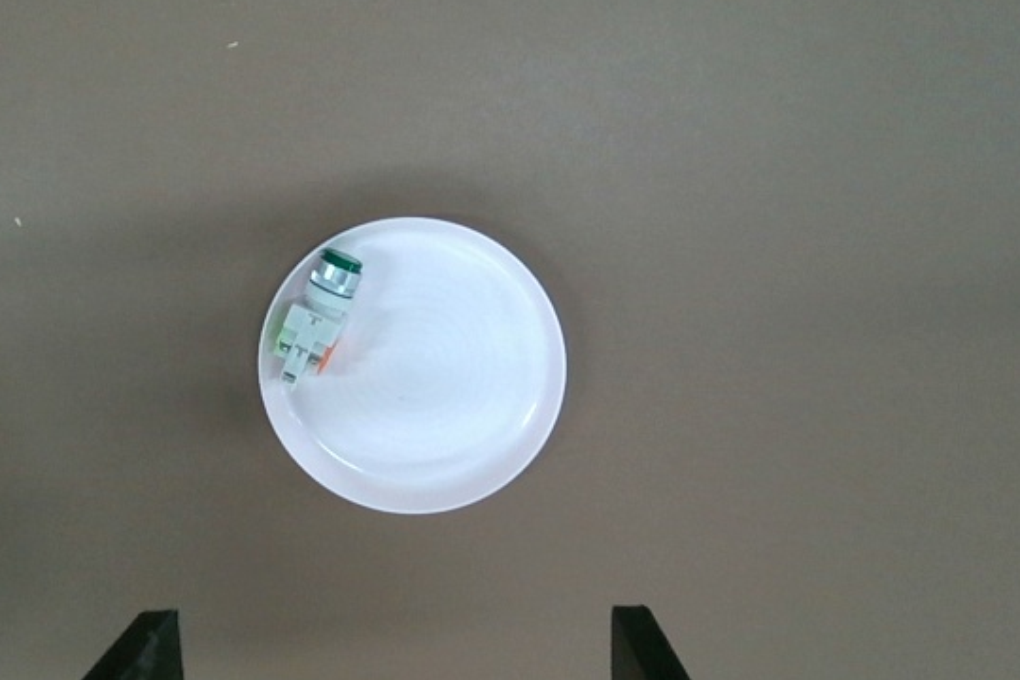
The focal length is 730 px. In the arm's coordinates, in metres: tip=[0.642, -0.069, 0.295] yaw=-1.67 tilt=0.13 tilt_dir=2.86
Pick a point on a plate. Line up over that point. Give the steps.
Plate: at (433, 405)
Where the gripper would land: (433, 340)
Offset right in the picture ≈ 0.000 m
Offset up in the picture ≈ -0.042 m
Picture right, in the arm's axes = (cos(yaw), sin(yaw)) = (cos(-1.67), sin(-1.67)) = (-0.099, -0.995)
Picture up, in the arm's axes = (-sin(yaw), cos(yaw)) = (0.995, -0.099)
Move = offset right · picture right + offset up · picture up = 0.000 · (-0.099, -0.995) + (-0.042) · (0.995, -0.099) = (-0.042, 0.004) m
Target = tip + move = (0.642, -0.069) + (-0.042, 0.004) = (0.600, -0.065) m
Length of the move = √((-0.042)² + 0.004²) = 0.042 m
Lined up before the move (within 0.02 m)? 0.042 ≥ 0.02, so no
